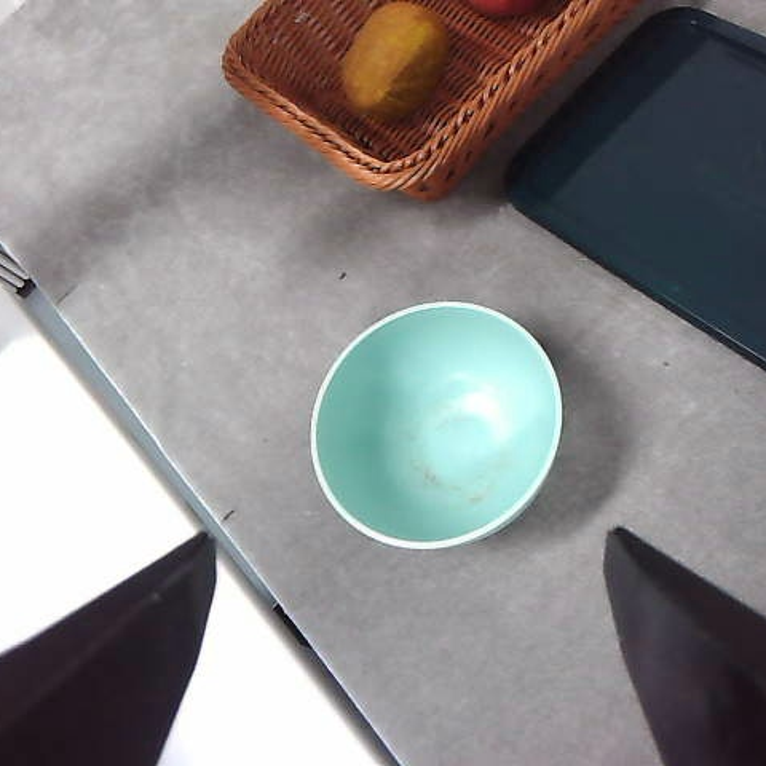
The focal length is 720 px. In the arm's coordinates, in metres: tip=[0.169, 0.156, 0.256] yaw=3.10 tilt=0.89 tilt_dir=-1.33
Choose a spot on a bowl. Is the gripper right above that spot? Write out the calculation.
Bowl: pixel (438, 407)
Spot straight below the gripper: (579, 675)
Gap right in the image ≈ -0.060 m
Gap up in the image ≈ 0.133 m
Image right, in the arm's axes = (cos(yaw), sin(yaw)) = (cos(3.10), sin(3.10)) = (-0.999, 0.042)
Image up, in the arm's axes = (-sin(yaw), cos(yaw)) = (-0.042, -0.999)
Move = gap right · image right + gap up · image up = -0.060 · (-0.999, 0.042) + 0.133 · (-0.042, -0.999) = (0.054, -0.135) m
New position = tip + move = (0.169, 0.156) + (0.054, -0.135) = (0.223, 0.021) m
Distance to move = √(0.054² + (-0.135)²) = 0.145 m
Lined up (within 0.02 m)? 0.145 ≥ 0.02, so no
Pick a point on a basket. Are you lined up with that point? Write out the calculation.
Basket: pixel (281, 59)
Spot straight below the gripper: (579, 675)
Gap right in the image ≈ -0.151 m
Gap up in the image ≈ 0.382 m
Image right, in the arm's axes = (cos(yaw), sin(yaw)) = (cos(3.10), sin(3.10)) = (-0.999, 0.042)
Image up, in the arm's axes = (-sin(yaw), cos(yaw)) = (-0.042, -0.999)
Move = gap right · image right + gap up · image up = -0.151 · (-0.999, 0.042) + 0.382 · (-0.042, -0.999) = (0.135, -0.388) m
New position = tip + move = (0.169, 0.156) + (0.135, -0.388) = (0.304, -0.232) m
Distance to move = √(0.135² + (-0.388)²) = 0.411 m
Lined up (within 0.02 m)? 0.411 ≥ 0.02, so no
